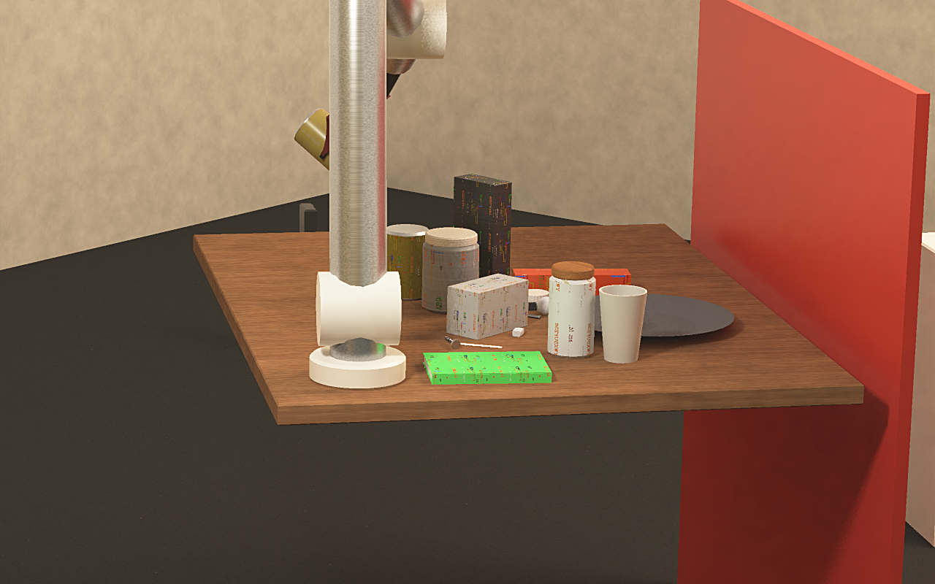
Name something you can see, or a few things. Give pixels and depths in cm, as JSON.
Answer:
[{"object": "can", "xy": [406, 258], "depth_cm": 455.8}, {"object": "jar", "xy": [571, 310], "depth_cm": 422.8}]

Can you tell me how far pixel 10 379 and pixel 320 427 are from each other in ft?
2.62

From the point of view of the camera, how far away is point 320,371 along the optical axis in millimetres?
4077

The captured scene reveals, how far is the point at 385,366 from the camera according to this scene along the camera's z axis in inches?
160.11

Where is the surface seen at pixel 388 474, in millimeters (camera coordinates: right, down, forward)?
(-164, 377, 5993)

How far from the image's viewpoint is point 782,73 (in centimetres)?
464.9

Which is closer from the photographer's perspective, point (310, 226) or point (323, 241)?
point (323, 241)

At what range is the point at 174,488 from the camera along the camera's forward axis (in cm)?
587.2

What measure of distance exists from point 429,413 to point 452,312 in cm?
37.0

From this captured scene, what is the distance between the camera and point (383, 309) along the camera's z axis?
4055mm

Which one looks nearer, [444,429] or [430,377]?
[430,377]

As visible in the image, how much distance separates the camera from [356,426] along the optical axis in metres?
6.33

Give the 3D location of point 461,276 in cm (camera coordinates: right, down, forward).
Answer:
(-1.0, -2.4, 448.0)

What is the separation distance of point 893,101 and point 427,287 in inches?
31.68

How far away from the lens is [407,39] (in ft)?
14.00

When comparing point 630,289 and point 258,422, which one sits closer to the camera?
point 630,289

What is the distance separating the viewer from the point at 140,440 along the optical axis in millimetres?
6192

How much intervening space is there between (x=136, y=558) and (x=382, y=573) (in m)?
0.47
